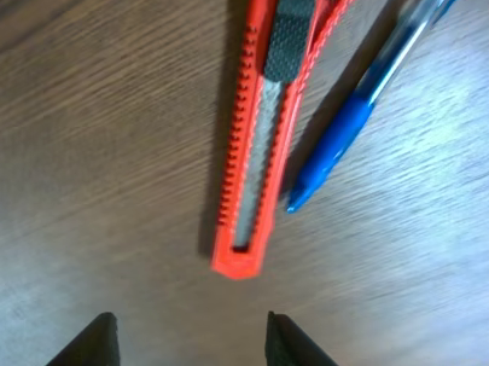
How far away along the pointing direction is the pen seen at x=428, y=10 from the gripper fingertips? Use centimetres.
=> 8.6 centimetres
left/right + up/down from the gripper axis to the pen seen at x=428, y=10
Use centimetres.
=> Right 8.5 centimetres, then up 7.1 centimetres
